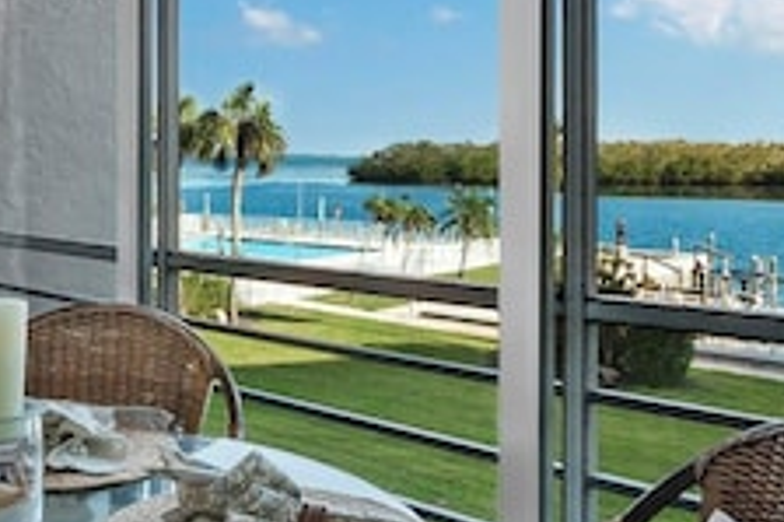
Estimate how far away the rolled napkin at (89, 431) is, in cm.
155.7
